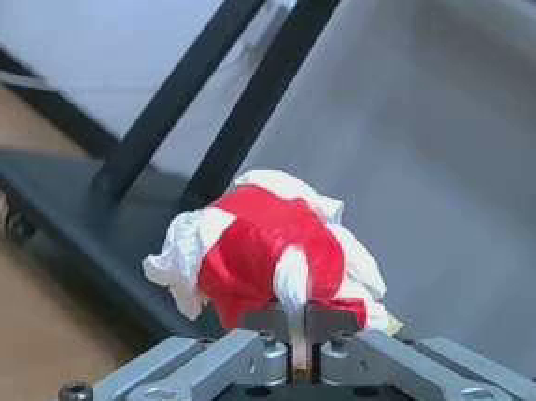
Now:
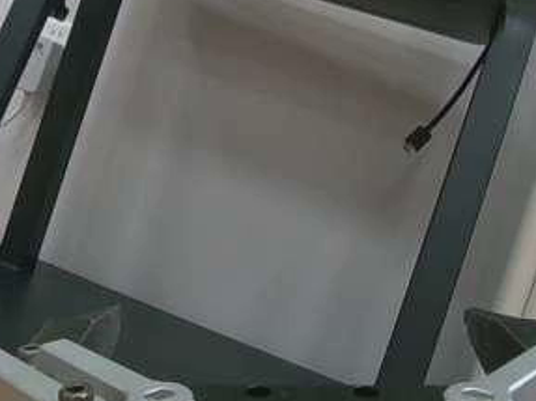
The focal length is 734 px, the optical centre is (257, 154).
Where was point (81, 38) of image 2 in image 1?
[308, 5]
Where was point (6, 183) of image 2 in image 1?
[209, 124]
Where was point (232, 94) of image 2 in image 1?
[440, 88]
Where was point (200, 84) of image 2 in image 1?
[411, 73]
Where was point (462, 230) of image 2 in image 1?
out of view
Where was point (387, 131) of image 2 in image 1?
out of view
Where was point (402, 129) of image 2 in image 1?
out of view
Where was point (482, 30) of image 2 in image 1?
out of view
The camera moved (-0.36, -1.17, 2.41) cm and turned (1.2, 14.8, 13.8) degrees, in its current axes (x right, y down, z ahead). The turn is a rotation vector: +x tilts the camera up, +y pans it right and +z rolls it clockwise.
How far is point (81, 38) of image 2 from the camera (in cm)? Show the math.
Same point in image 1: (308, 5)
Lens distortion: small
With the camera's turn undone = (308, 5) rotated by (-1.2, -14.8, -13.8) degrees = (82, 33)
Parallax in y = 33 - 38 = -5 px, too small to triangulate
Depth ≈ 96.7 cm
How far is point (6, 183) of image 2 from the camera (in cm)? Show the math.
Same point in image 1: (209, 124)
Lens distortion: small
With the camera's turn undone = (209, 124) rotated by (-1.2, -14.8, -13.8) degrees = (8, 175)
Parallax in y = 175 - 183 = -8 px, too small to triangulate
Depth ≈ 111.3 cm
